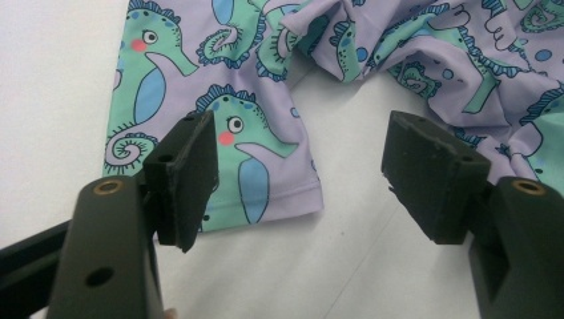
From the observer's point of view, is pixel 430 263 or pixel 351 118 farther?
pixel 351 118

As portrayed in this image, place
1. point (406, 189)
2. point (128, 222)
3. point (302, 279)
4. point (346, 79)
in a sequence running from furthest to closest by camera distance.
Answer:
1. point (346, 79)
2. point (302, 279)
3. point (406, 189)
4. point (128, 222)

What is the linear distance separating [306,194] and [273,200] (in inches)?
0.66

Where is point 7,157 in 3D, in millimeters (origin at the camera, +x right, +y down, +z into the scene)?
(-140, -1, 146)

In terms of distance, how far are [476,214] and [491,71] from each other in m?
0.124

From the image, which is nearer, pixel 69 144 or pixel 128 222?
pixel 128 222

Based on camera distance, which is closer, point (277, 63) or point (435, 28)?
point (277, 63)

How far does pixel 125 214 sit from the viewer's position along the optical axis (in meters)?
0.064

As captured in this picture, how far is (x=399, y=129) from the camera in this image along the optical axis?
10.4cm

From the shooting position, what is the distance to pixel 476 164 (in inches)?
3.00

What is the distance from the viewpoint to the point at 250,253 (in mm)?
144

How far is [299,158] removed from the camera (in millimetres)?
146

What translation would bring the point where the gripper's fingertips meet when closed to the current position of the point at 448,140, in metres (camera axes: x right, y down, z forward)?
(0.046, -0.001, -0.021)

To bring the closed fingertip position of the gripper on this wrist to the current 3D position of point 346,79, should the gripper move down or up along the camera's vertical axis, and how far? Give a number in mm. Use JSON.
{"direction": "up", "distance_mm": 41}

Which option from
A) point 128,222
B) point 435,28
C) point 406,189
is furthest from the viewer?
point 435,28

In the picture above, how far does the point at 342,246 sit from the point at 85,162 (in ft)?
0.462

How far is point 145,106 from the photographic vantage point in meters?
0.161

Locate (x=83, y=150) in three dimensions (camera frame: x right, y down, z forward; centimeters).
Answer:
(-10.5, -0.5, 15.2)

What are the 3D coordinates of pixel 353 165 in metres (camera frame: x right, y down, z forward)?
(0.041, 0.003, 0.167)

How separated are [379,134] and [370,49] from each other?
5.1 centimetres

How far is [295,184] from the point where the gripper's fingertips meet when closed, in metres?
0.039

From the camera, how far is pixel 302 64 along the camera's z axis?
187 millimetres

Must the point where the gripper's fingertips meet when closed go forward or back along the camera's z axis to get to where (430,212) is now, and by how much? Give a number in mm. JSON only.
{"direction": "back", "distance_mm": 20}

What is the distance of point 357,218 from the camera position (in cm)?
15.6

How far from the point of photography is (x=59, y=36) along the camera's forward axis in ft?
0.573

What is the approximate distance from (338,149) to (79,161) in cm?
14.1

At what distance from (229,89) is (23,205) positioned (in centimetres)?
11.8
